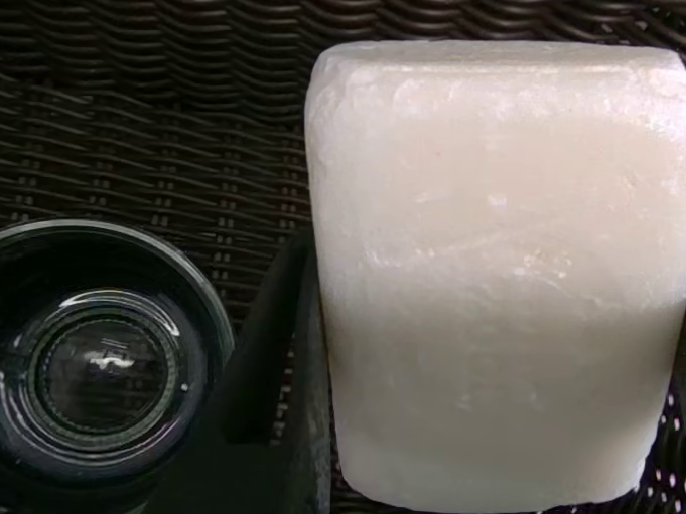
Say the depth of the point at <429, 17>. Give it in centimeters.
That's 18.6 cm.
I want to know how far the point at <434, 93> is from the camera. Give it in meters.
0.100 m, roughly.
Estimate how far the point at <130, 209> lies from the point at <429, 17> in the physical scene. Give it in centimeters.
My estimate is 11.7 cm.
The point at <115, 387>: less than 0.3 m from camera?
yes
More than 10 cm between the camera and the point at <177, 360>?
yes
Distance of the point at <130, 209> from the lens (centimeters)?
The camera is 23.0 cm from the point at <130, 209>.
